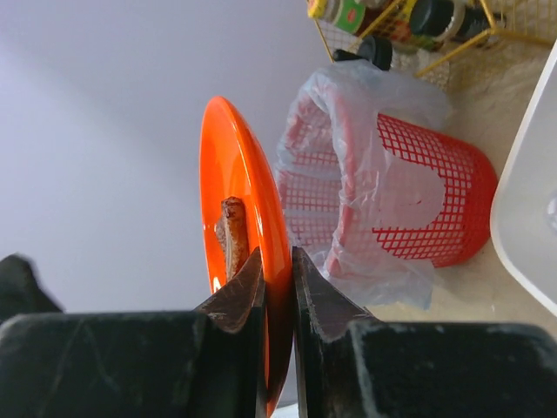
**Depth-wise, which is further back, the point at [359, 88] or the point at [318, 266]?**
The point at [318, 266]

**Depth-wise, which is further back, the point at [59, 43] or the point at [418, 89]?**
The point at [59, 43]

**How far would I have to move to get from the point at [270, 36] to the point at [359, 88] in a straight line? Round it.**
0.34 m

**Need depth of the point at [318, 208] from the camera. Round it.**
0.54 m

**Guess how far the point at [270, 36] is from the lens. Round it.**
0.60 m

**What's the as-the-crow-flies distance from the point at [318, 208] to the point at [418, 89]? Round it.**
0.23 m

